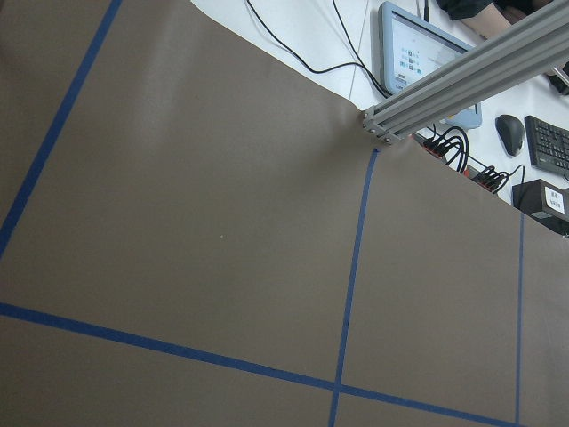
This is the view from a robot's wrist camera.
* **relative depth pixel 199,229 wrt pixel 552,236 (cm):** -40.4
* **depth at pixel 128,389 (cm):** 40.1
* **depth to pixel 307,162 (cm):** 56.9
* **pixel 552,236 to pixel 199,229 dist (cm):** 77.9
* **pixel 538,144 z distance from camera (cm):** 110.1
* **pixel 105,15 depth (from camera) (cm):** 46.1
